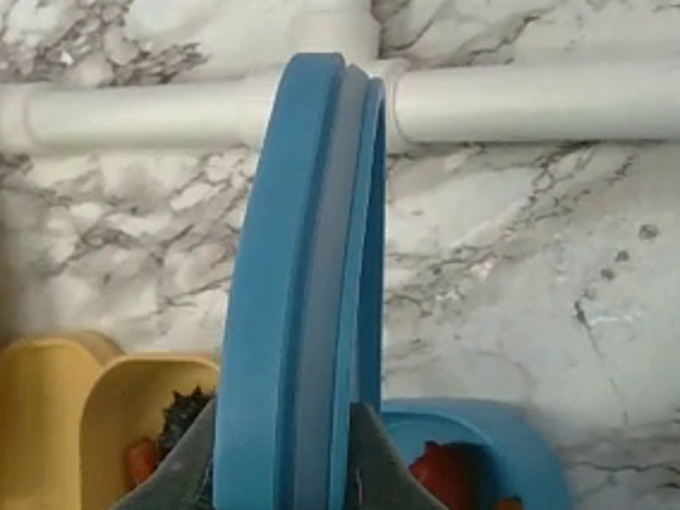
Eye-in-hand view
Question: Depth of the spot at pixel (650, 362) from the viewer? Reply in plain English.
Answer: Relative to the camera, the spot at pixel (650, 362) sits at a depth of 12.0 inches.

Question: Depth of the spot at pixel (422, 336) from the viewer? Reply in plain English.
Answer: The distance between the lens and the spot at pixel (422, 336) is 13.8 inches.

Question: Estimate how far from the lens the spot at pixel (183, 187) is. Reply in plain English.
Answer: In camera coordinates, the spot at pixel (183, 187) has a depth of 16.6 inches.

Question: What is the depth value of the spot at pixel (317, 350)? Reply in plain English.
Answer: From where the picture was taken, the spot at pixel (317, 350) is about 4.1 inches away.

Question: Who's closer to the camera, the spot at pixel (312, 448) or the spot at pixel (77, 310)? Reply in plain English.
Answer: Measured from the camera, the closer of the spot at pixel (312, 448) and the spot at pixel (77, 310) is the spot at pixel (312, 448).

Question: Where along the depth axis is the spot at pixel (180, 317), counting from the camera? Reply in plain English.
Answer: The camera is separated from the spot at pixel (180, 317) by 16.5 inches.

Question: Not the pixel distance, the real one: how far is the spot at pixel (183, 187) from the spot at pixel (77, 310)? Reply in plain English.
Answer: The spot at pixel (183, 187) and the spot at pixel (77, 310) are 3.4 inches apart.

